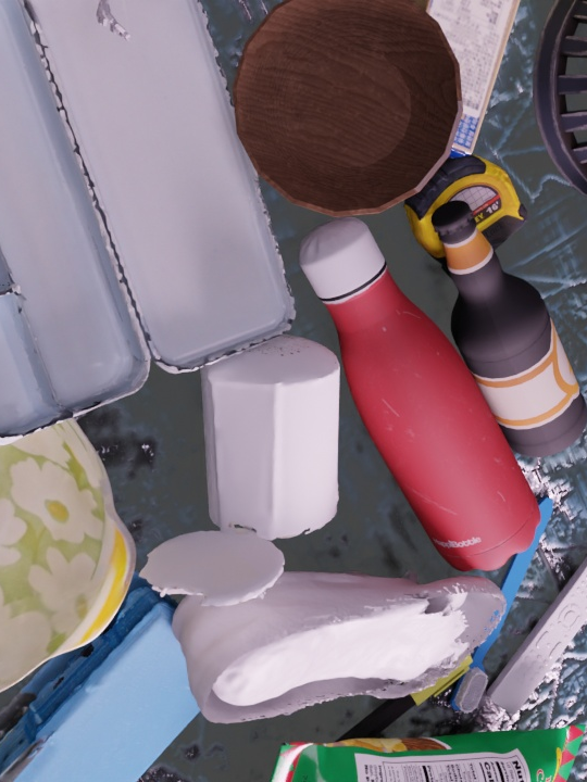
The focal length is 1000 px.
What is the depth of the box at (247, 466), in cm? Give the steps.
Edge pixels: (299, 336), (218, 605)
True size across the line of sight ≈ 14.9 cm
Size in pixels = sqrt((299 - 218)^2 + (605 - 336)^2) = 281 px
Depth = focal length * true size / size in pixels = 1000 * 14.9 / 281 = 53.0 cm
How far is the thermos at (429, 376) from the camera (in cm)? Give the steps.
Edge pixels: (320, 226), (507, 561)
True size across the line of sight ≈ 23.2 cm
Size in pixels = sqrt((507 - 320)^2 + (561 - 226)^2) = 384 px
Depth = focal length * true size / size in pixels = 1000 * 23.2 / 384 = 60.4 cm
